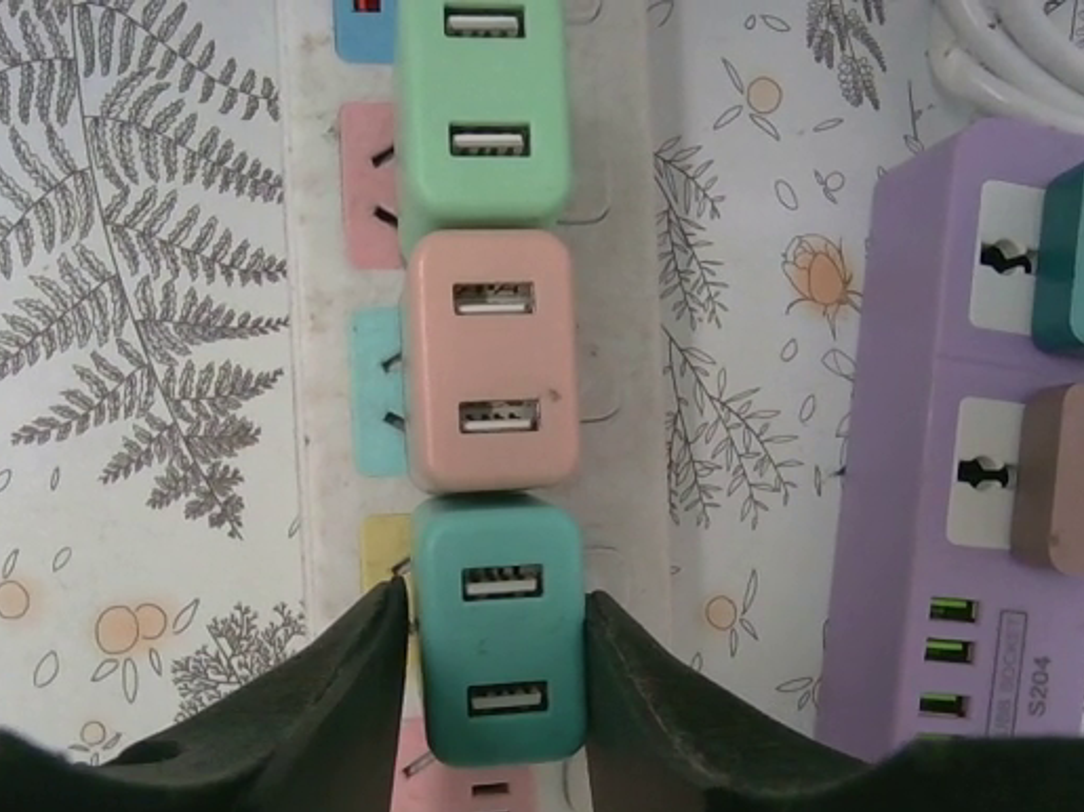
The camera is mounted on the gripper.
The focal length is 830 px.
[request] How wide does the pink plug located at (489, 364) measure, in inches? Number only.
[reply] 1.0
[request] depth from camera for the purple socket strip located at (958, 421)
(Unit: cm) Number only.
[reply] 18.6
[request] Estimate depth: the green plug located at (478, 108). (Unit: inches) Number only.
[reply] 4.9
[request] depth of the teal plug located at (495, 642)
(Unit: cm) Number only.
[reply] 12.5
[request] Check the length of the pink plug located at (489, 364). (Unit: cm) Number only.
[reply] 3.9
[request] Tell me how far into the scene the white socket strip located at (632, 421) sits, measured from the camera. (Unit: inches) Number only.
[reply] 6.9
